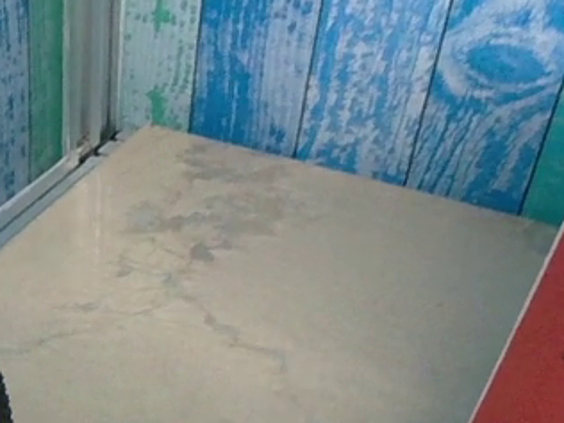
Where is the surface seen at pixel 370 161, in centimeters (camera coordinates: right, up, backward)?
(7.3, 4.2, -57.4)

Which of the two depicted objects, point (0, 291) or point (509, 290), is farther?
point (509, 290)

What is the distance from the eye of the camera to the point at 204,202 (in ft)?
1.629

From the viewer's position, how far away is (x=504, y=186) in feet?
1.815

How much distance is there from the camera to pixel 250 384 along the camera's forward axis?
0.359m

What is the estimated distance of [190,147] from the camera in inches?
22.24

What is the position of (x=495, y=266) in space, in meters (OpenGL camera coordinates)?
(0.147, -0.038, -0.476)

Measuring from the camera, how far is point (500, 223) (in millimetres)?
527

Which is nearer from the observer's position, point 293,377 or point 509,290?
point 293,377

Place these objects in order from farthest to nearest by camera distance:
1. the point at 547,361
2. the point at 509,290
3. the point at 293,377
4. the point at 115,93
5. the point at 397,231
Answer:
the point at 115,93
the point at 397,231
the point at 509,290
the point at 293,377
the point at 547,361

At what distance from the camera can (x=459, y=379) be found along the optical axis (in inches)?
15.00

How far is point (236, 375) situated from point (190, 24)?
1.017 feet

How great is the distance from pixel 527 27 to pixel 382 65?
4.38 inches

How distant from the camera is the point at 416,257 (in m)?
0.472

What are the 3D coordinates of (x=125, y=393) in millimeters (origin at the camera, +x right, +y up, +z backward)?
(-74, -86, -342)

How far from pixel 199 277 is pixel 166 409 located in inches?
4.04

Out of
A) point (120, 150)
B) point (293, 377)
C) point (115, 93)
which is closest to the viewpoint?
point (293, 377)

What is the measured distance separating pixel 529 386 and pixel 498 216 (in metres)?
0.333

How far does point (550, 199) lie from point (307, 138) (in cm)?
20.2

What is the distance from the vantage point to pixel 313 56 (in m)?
0.545

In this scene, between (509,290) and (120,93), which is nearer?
(509,290)

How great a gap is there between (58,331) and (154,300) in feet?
0.179

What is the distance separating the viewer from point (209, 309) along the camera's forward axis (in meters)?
0.402
